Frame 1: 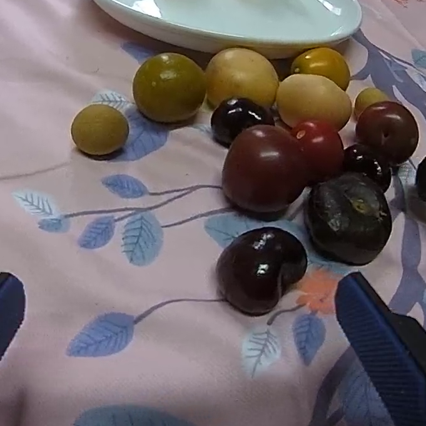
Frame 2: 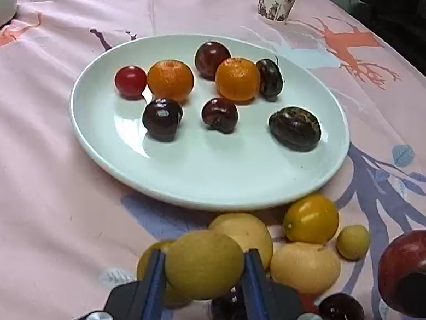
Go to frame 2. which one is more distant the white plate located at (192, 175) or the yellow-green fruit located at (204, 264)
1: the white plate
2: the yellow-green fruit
1: the white plate
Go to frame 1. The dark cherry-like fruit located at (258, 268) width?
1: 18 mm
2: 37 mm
2: 37 mm
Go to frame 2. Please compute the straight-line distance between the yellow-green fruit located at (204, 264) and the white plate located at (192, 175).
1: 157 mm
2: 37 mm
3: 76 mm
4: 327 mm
1: 157 mm
